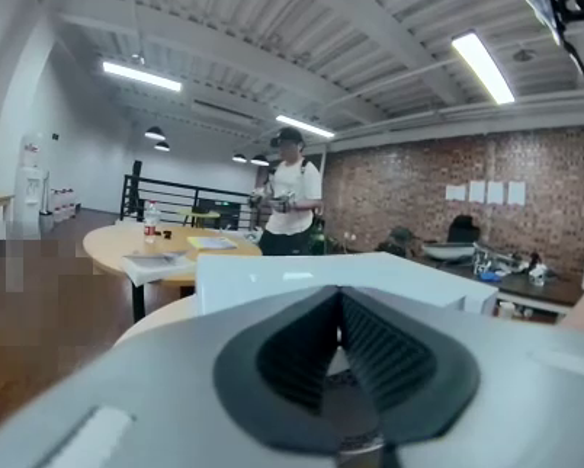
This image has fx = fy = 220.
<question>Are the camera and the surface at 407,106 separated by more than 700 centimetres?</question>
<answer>No.</answer>
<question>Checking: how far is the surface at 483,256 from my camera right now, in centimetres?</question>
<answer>Approximately 115.7 centimetres.</answer>
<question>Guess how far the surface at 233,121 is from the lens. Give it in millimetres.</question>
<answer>Approximately 4380 millimetres.</answer>
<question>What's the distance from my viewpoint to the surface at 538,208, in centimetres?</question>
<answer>Approximately 165.9 centimetres.</answer>
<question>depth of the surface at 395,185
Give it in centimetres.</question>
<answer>Approximately 355.2 centimetres.</answer>
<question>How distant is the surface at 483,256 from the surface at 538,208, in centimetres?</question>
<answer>Approximately 177.5 centimetres.</answer>
